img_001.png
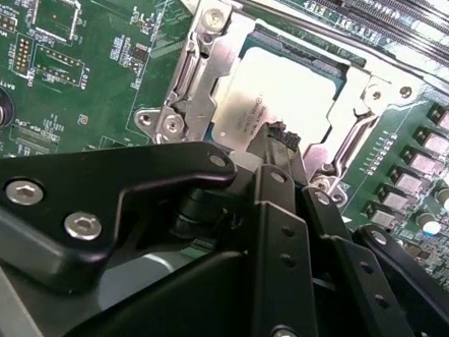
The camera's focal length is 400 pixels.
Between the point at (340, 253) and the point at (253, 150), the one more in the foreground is the point at (340, 253).
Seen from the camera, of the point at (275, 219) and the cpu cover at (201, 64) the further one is the cpu cover at (201, 64).
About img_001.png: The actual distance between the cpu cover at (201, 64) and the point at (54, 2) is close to 6.2 cm.
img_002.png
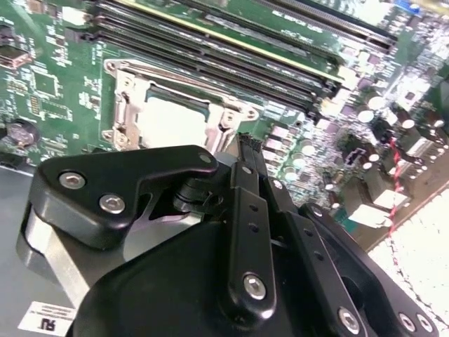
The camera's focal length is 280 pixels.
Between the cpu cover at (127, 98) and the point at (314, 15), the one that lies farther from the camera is the cpu cover at (127, 98).
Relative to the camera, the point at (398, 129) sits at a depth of 17.8 cm.
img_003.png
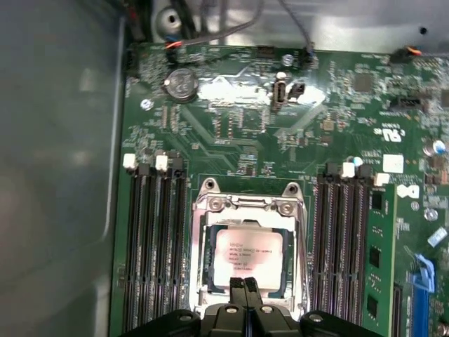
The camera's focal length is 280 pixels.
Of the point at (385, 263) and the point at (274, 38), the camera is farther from the point at (274, 38).
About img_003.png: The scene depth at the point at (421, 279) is 17.4 cm.
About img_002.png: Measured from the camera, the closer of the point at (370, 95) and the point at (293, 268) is the point at (293, 268).
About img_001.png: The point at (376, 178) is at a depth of 18.0 cm.
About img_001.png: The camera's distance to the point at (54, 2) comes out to 15.8 cm.
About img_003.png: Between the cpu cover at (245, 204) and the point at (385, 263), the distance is 8.8 cm.
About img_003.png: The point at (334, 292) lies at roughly 18.2 cm from the camera.
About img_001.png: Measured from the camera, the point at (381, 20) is 14.7 cm away.
